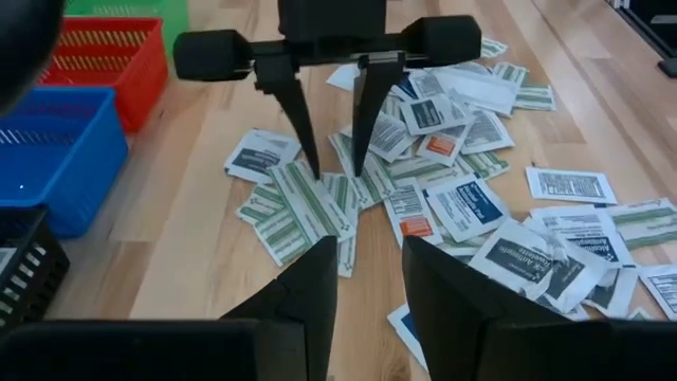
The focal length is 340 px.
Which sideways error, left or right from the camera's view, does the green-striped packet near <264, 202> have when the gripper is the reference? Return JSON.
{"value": "left"}
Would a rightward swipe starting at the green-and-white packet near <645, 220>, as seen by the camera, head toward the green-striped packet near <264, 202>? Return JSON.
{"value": "no"}
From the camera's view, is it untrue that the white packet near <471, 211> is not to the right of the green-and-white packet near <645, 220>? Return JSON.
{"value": "no"}
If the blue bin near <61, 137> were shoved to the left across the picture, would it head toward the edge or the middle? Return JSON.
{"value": "the edge"}
